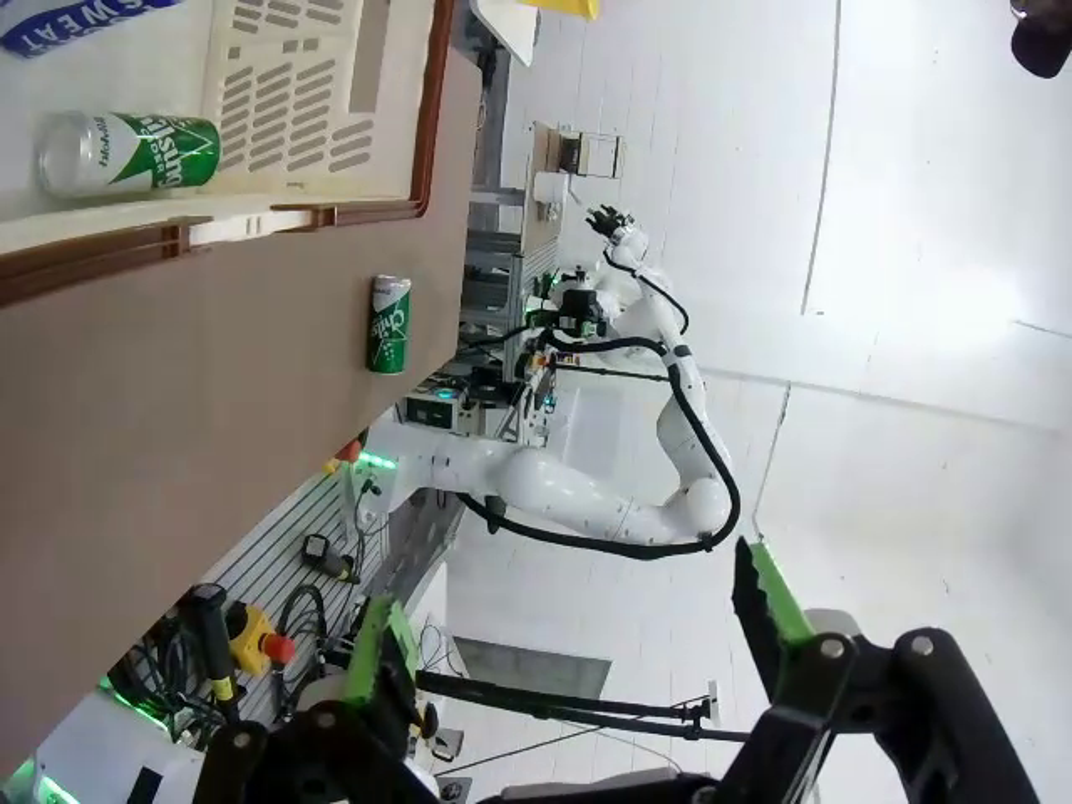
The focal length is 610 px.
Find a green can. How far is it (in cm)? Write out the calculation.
Location: (389, 324)
Endpoints: (385, 372), (393, 277)
Span in pixels = √((393 - 385)² + (372 - 277)²) = 95 px
Physical span ≈ 13.2 cm
Depth = focal length · physical span / span in pixels = 610 · 13.2 / 95 = 84.8 cm
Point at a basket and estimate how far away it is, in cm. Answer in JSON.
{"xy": [283, 86], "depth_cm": 37.3}
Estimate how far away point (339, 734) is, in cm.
8.9
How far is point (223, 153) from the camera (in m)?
0.397
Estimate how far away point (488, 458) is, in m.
1.126
